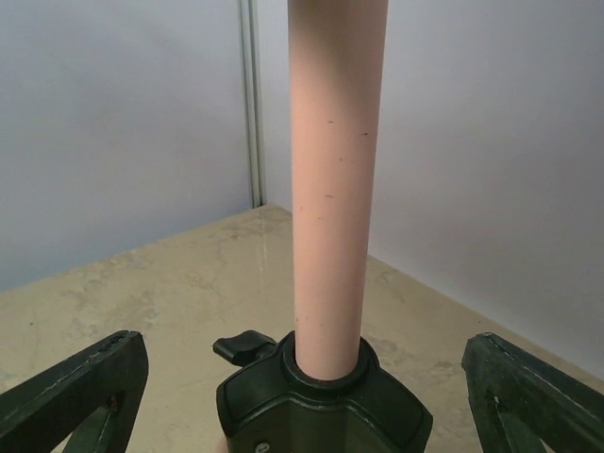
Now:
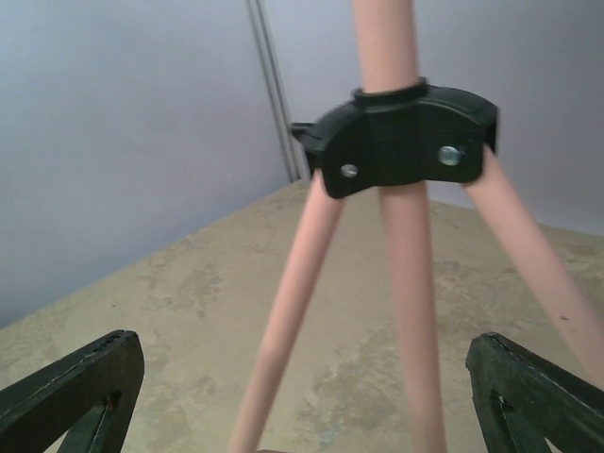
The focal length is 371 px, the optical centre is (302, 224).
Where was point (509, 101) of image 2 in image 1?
[473, 196]
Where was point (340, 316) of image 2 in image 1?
hidden
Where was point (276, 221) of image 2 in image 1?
[227, 252]
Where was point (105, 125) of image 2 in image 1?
[60, 121]
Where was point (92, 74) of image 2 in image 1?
[54, 65]
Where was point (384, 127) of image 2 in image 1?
[310, 415]
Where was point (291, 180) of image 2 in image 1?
[252, 206]
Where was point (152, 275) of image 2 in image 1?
[83, 291]
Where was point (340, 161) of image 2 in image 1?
[255, 440]
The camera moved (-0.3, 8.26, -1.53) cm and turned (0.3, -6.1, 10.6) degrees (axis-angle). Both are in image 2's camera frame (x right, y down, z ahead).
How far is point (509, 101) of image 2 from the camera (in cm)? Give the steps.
In image 1: (473, 196)
Lens distortion: small
Without the rotation = (473, 196) rotated by (-0.3, 6.1, -10.6) degrees = (515, 160)
Shift in y = 160 − 101 = 59 px
Pixels from centre = 160 − 224 = -64 px
Depth = (focal length × move down − pixels from centre × move ahead) / shift = (371 × 8.26 − (-64) × (-1.53)) / 59 = (3064.46 − 97.92) / 59 = 2966.54 / 59 = 50.3 cm
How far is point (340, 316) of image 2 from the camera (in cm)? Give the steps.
In image 1: hidden, so can't triangulate
Depth ≈ 45.2 cm
